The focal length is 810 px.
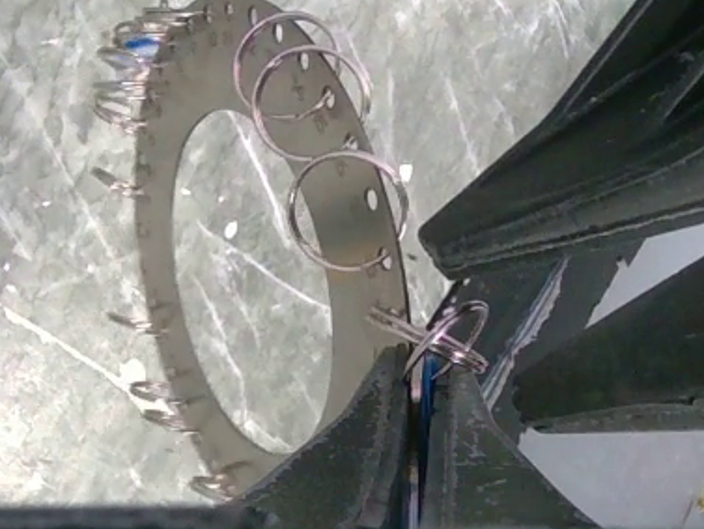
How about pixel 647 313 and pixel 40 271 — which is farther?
pixel 40 271

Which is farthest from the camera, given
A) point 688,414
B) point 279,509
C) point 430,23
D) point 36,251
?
point 430,23

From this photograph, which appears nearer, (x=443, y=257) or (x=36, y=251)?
(x=443, y=257)

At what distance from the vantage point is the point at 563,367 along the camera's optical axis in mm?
140

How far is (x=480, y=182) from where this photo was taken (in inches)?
4.93

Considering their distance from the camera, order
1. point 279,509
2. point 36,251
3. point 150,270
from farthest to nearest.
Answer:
point 150,270, point 36,251, point 279,509

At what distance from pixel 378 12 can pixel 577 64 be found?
162mm

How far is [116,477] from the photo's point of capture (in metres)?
0.381

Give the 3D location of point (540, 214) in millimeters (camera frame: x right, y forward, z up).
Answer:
(27, 111, 7)

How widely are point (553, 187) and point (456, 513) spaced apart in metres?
0.053

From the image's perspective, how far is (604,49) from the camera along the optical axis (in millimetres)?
125

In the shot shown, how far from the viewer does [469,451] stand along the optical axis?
0.095 meters

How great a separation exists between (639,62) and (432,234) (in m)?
0.043

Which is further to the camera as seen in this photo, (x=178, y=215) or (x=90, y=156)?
(x=178, y=215)

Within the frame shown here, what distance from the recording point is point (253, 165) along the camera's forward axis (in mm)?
395

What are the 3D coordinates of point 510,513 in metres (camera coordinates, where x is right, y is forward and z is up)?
(0.015, 0.076, -0.024)

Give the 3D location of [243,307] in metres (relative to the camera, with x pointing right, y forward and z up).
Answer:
(-0.051, 0.404, -0.021)

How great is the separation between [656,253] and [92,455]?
416 millimetres

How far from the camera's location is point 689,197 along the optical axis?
0.324 feet

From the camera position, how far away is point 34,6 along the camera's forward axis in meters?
0.332

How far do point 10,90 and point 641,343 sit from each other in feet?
0.919

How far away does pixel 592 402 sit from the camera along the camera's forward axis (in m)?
0.130

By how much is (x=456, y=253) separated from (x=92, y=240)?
10.62 inches
